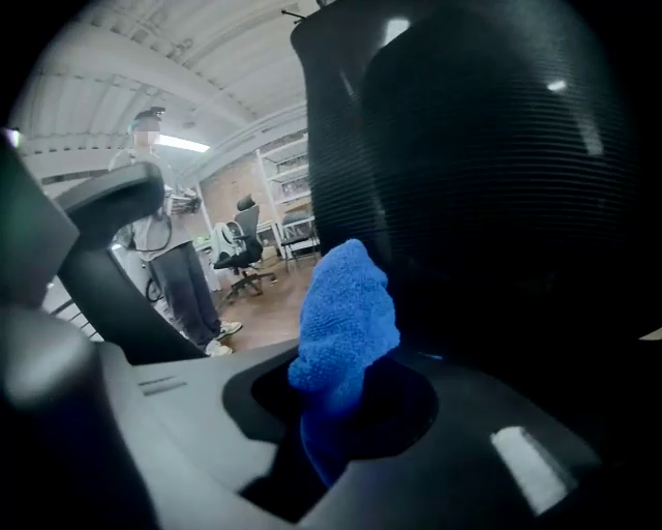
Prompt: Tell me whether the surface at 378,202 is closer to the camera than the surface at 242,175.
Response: yes

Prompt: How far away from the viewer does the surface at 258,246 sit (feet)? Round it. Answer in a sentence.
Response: The z-distance from the camera to the surface at 258,246 is 6 feet.

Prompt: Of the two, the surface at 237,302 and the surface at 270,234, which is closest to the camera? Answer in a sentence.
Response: Of the surface at 237,302 and the surface at 270,234, the one in front from the camera's view is the surface at 237,302.

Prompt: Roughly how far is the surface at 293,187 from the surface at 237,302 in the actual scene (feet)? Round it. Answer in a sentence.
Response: The distance from the surface at 293,187 to the surface at 237,302 is 7 feet.

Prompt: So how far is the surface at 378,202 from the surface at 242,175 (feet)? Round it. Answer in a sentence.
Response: The surface at 378,202 and the surface at 242,175 sit about 12 feet from each other.

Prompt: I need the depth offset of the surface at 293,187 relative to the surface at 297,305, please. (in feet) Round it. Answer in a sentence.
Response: Along the viewing axis, the surface at 293,187 lies beyond the surface at 297,305 by 4 feet.

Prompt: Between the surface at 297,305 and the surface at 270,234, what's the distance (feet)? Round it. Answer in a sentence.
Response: The direct distance between the surface at 297,305 and the surface at 270,234 works out to 6 feet.

